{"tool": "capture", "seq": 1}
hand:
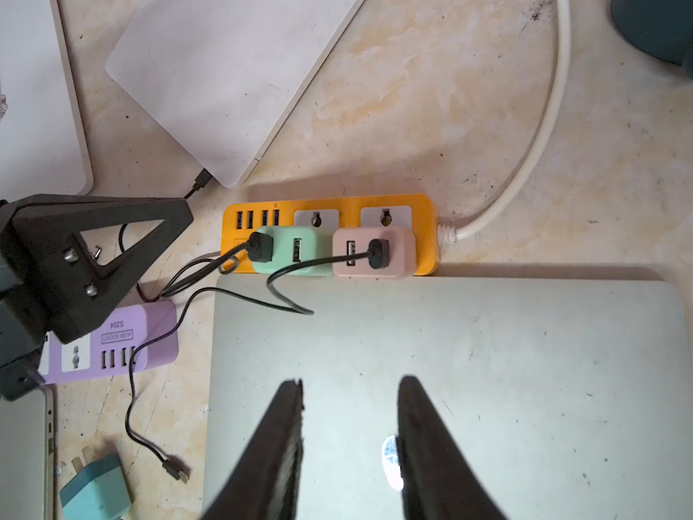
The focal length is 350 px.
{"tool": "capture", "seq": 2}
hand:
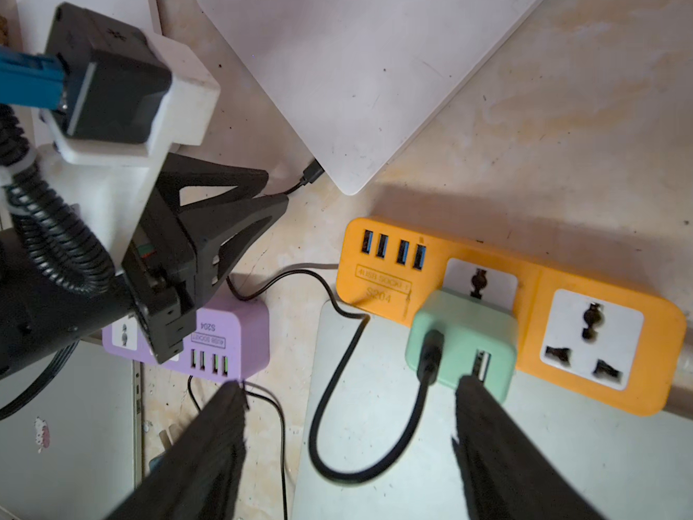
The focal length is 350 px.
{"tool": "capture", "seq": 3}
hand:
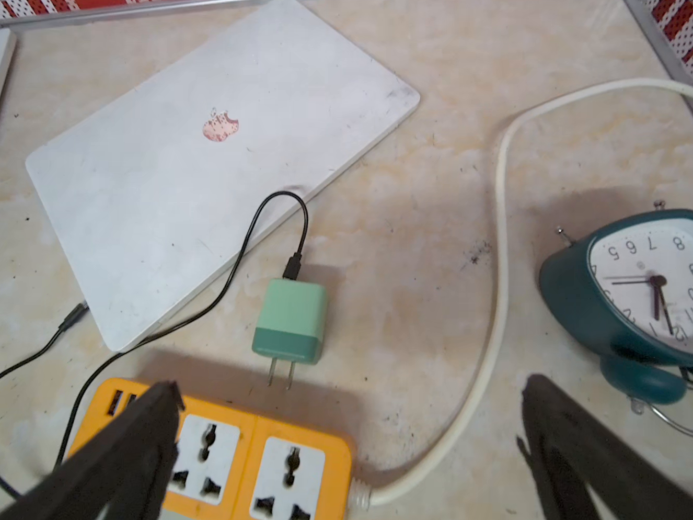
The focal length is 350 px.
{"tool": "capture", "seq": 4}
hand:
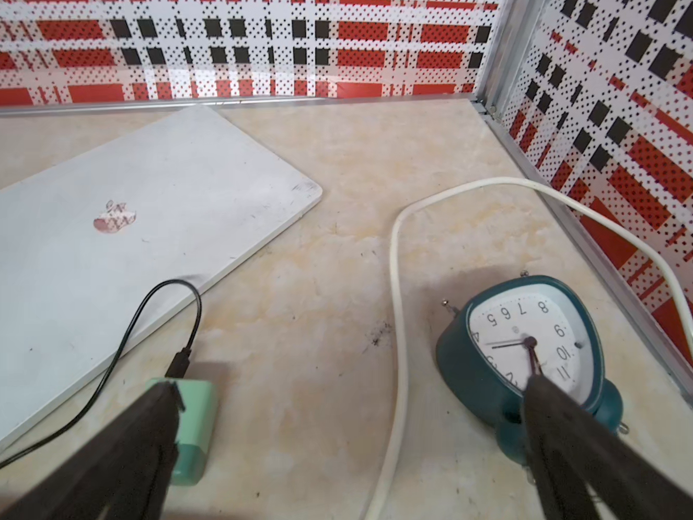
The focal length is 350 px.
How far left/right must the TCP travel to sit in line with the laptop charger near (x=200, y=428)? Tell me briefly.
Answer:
Maybe 0.082 m to the left.
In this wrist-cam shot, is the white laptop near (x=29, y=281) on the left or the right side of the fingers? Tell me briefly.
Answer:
Left!
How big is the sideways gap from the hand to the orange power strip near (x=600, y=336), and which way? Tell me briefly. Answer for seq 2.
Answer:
0.113 m to the right, approximately.
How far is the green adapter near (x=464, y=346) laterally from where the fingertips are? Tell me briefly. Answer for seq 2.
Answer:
Probably 0.046 m to the right.
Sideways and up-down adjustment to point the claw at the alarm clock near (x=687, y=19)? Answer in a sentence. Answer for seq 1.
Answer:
The offset is 0.177 m to the right and 0.089 m up.
